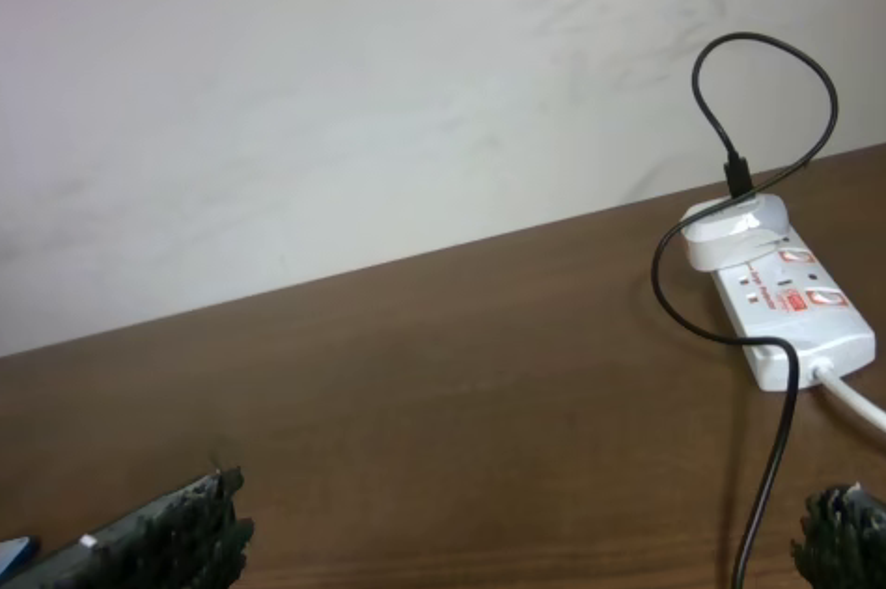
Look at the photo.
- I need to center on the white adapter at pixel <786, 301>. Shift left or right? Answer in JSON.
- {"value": "right"}
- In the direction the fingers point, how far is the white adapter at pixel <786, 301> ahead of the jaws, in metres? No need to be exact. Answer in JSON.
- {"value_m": 0.26}
